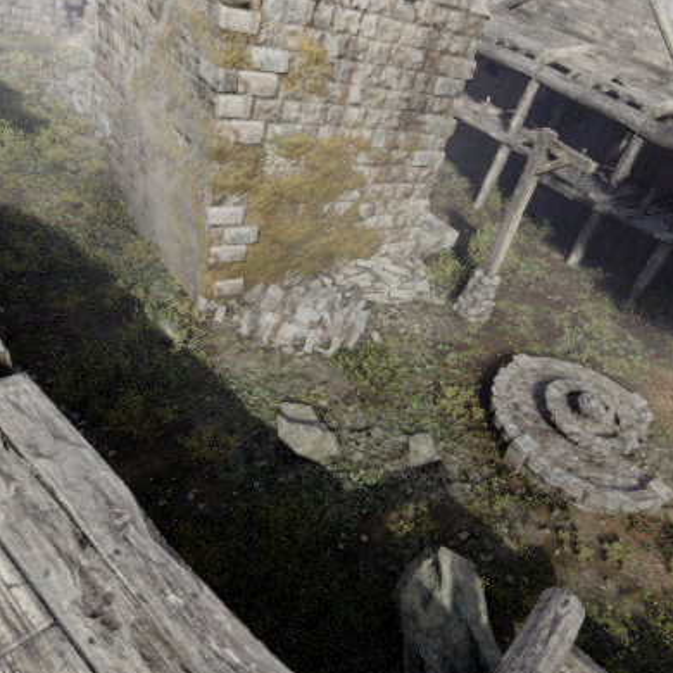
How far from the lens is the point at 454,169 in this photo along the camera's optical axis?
75.5 feet

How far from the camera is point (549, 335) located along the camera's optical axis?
46.4ft

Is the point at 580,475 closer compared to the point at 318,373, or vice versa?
the point at 580,475

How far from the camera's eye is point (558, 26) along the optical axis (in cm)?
1961

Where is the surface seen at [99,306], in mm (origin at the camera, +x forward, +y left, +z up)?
(12150, 4746, 571)

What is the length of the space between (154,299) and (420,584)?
27.9 ft

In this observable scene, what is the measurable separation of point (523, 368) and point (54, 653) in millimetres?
10216

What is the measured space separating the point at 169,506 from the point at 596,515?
23.7 ft

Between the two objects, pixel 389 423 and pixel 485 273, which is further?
pixel 485 273

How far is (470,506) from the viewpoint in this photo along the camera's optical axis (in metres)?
9.08

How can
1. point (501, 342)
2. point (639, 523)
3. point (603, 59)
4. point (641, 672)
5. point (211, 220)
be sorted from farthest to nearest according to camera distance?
point (603, 59)
point (501, 342)
point (211, 220)
point (639, 523)
point (641, 672)

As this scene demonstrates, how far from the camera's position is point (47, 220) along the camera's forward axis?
14.6m

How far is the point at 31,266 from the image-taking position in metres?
12.8

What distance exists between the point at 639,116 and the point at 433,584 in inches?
595

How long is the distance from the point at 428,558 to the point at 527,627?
3.24 m

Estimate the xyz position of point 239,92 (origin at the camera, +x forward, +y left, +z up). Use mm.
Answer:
(10109, 1596, 4175)

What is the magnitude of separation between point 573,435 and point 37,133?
17.9 meters

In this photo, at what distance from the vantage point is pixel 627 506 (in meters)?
9.14

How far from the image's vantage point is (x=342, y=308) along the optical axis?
13066 millimetres

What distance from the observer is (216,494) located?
8689mm

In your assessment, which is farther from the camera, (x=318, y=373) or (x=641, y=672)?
(x=318, y=373)

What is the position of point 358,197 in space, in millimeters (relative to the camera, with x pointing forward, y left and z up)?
(13109, -579, 3200)

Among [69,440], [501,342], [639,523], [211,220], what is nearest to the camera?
[69,440]
